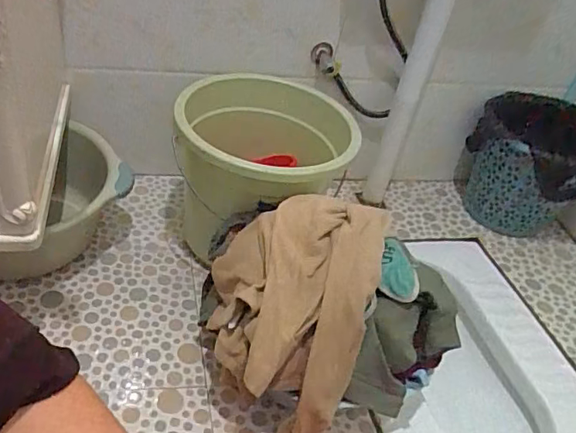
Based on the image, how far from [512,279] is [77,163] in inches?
36.66

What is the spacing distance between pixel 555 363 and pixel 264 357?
0.624 meters

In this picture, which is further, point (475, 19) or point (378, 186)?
point (378, 186)

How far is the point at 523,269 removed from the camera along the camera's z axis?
3.815 feet

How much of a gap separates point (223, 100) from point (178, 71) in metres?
0.106

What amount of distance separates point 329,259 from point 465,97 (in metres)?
0.776

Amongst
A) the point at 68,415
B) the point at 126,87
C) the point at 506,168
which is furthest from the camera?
the point at 506,168

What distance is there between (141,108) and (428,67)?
619 millimetres

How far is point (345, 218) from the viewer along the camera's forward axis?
71.0 cm

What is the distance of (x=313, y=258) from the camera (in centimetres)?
68.0

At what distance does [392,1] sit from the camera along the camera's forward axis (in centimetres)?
103.0

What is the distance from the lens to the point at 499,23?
45.15 inches

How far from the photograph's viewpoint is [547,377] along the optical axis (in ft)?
3.110

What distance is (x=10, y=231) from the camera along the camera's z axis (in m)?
0.634

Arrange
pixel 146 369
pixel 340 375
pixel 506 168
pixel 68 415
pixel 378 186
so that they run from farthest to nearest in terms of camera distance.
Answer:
pixel 378 186, pixel 506 168, pixel 146 369, pixel 340 375, pixel 68 415

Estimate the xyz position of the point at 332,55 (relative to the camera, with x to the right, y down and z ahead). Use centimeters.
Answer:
(8.8, -33.1, 106.6)

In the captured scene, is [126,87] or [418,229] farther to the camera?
[418,229]

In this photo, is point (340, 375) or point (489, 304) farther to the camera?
point (489, 304)

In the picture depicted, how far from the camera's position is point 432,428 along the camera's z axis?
2.711ft

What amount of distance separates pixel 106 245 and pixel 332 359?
20.42 inches

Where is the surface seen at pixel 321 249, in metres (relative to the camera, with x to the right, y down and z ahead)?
(0.041, 0.043, 0.690)

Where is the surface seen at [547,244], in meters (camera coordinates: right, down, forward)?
(0.573, 0.062, 1.247)

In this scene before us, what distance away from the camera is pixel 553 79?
1.266m
